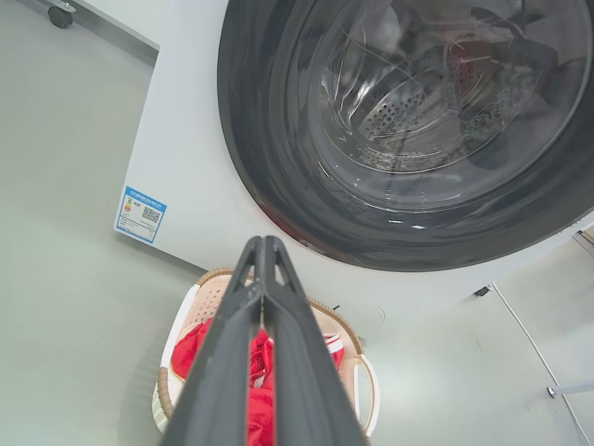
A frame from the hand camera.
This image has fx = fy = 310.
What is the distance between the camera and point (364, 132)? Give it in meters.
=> Approx. 0.441 meters.
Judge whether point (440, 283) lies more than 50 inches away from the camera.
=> Nope.
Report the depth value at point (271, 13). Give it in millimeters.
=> Approx. 311 millimeters.
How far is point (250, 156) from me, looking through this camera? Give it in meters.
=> Approx. 0.405 meters.
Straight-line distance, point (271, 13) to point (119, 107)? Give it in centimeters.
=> Approx. 72.4 centimeters.
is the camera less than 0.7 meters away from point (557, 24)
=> Yep.
